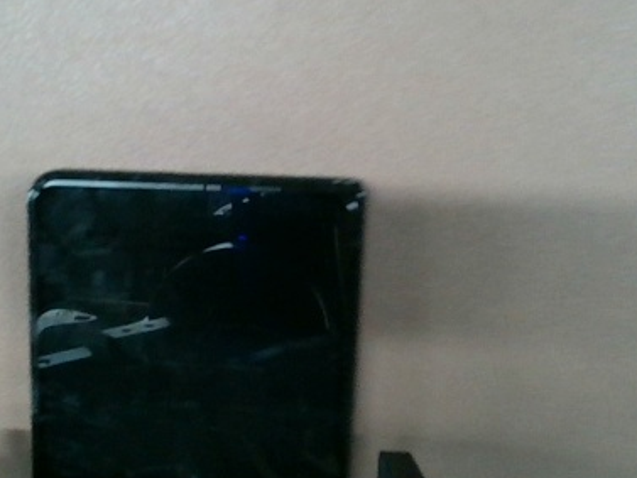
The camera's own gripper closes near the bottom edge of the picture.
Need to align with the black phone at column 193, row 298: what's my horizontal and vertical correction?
right: 2 millimeters, up: 47 millimeters
